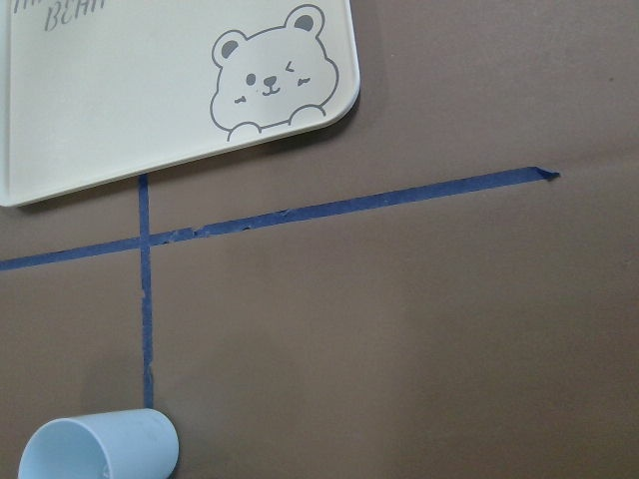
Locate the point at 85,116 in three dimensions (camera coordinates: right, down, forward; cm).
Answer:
(-22.2, -11.5, 43.5)

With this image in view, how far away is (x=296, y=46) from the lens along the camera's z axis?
1.212 ft

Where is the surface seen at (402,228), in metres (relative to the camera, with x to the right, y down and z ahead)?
(0.057, -0.007, 0.323)

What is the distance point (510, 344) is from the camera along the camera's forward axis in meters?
0.291

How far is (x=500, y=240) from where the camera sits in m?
0.301

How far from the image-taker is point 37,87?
1.515 feet

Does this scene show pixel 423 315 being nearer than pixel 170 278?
Yes

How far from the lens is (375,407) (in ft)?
1.026

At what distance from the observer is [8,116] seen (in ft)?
1.538

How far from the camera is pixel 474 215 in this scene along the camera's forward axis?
0.308 metres

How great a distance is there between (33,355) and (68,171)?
0.172m

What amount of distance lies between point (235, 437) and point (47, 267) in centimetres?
23.9

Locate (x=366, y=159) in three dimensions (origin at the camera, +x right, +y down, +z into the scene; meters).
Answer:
(0.034, -0.058, 0.338)

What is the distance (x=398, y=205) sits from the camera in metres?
0.326

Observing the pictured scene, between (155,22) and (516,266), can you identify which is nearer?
(516,266)

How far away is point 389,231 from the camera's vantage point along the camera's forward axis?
0.326 meters

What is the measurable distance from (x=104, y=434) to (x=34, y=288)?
0.203m

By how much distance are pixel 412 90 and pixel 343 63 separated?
59 millimetres

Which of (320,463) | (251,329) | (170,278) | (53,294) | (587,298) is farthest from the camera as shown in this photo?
(53,294)

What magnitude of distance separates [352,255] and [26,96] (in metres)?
0.381

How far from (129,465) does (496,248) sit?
0.900 feet

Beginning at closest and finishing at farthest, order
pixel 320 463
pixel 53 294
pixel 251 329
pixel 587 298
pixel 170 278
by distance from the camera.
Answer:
pixel 587 298, pixel 320 463, pixel 251 329, pixel 170 278, pixel 53 294

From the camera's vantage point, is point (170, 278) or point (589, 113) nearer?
point (589, 113)
